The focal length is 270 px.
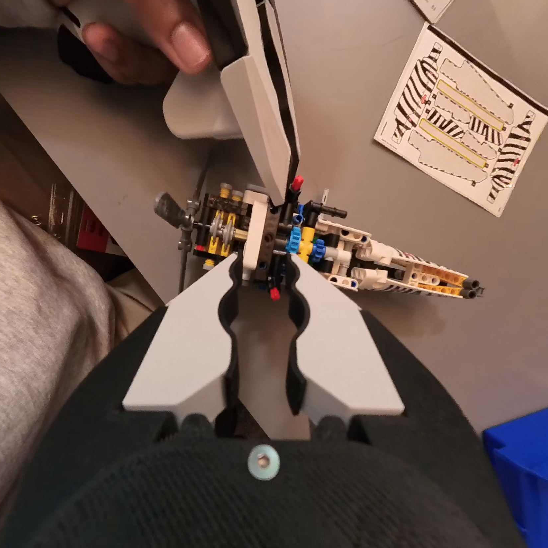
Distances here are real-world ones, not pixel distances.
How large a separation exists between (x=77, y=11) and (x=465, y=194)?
30.6cm

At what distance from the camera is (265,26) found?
14.0 centimetres

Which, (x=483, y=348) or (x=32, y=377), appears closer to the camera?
(x=32, y=377)

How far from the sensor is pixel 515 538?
0.148ft

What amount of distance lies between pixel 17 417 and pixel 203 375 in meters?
0.167

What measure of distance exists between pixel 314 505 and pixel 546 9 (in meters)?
0.411

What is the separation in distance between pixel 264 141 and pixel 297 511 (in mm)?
130

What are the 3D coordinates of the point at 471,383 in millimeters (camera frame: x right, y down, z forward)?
(193, 109, 268)

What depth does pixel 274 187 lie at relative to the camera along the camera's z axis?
141mm

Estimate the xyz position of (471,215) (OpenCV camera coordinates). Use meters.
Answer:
(0.180, -0.053, 0.252)

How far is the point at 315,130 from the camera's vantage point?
21.7 cm

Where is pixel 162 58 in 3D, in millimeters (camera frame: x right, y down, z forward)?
(-67, -129, 159)

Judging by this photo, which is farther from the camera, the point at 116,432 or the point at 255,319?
the point at 255,319

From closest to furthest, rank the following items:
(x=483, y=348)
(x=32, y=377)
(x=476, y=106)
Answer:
(x=32, y=377) < (x=476, y=106) < (x=483, y=348)

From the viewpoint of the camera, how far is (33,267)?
0.192 meters

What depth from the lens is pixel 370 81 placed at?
8.74 inches

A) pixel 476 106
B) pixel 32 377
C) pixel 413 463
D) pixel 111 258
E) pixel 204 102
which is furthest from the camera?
pixel 111 258

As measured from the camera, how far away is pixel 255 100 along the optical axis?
0.382 feet

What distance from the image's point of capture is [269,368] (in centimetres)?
22.6

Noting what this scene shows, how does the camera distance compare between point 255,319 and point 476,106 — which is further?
point 476,106

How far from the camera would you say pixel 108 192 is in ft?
0.624

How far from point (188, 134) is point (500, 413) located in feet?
1.234

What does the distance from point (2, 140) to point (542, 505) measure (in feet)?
1.931
